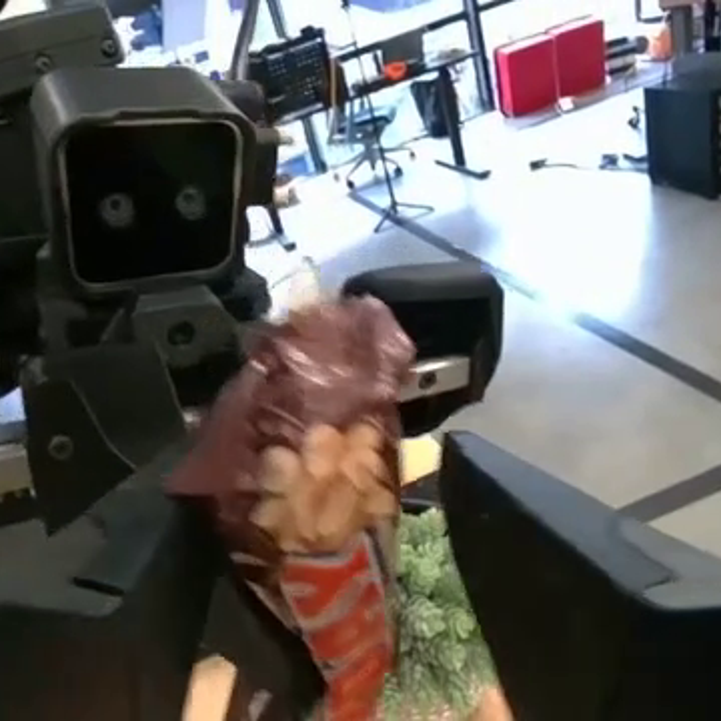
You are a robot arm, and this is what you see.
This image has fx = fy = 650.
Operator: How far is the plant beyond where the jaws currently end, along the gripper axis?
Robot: 205 mm.
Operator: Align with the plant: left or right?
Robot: Right.
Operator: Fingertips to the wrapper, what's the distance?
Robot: 32 mm.
